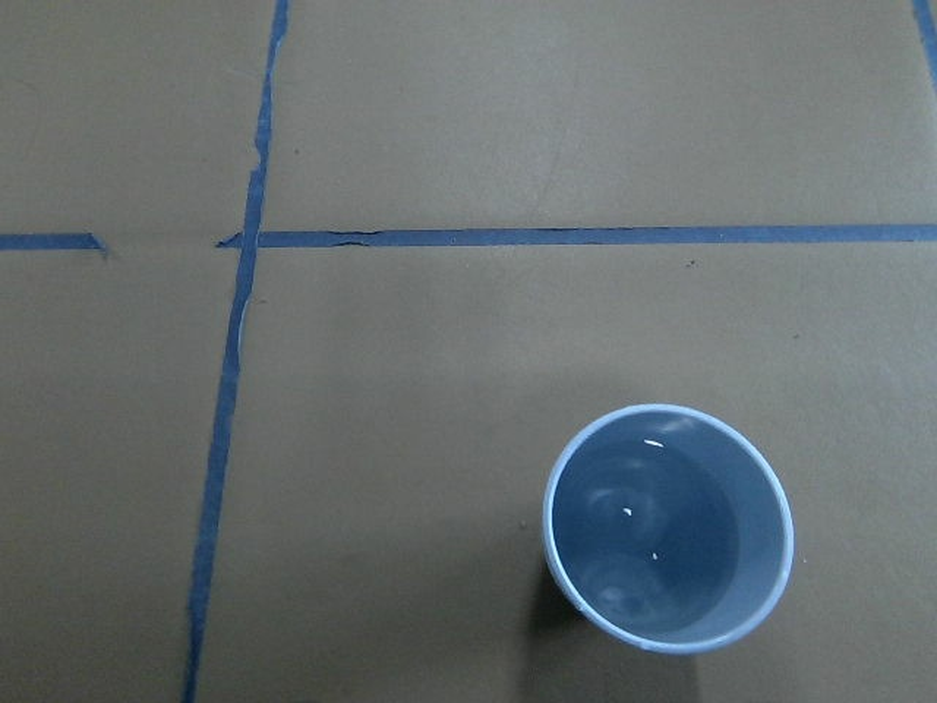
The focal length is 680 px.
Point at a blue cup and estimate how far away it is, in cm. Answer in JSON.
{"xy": [668, 526], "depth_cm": 29.9}
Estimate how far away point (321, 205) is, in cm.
38.4
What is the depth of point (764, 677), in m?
0.30
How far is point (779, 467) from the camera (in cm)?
32.8
